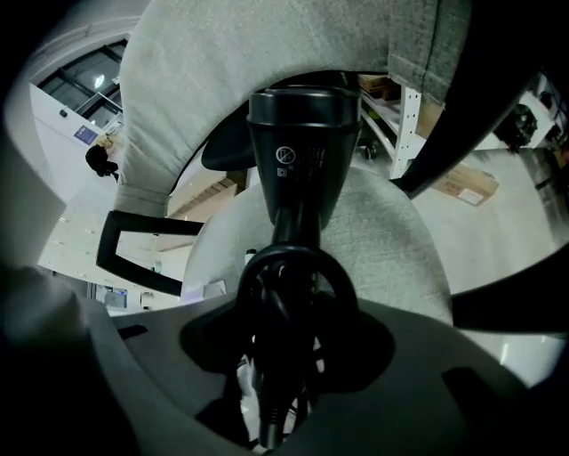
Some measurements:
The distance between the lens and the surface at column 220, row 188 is 94.1 centimetres.
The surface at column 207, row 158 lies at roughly 41.4 centimetres from the camera.
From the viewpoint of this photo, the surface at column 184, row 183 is 131.1 centimetres away.
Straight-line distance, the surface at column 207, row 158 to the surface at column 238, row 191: 48.1 centimetres.
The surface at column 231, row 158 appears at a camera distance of 37.8 centimetres.
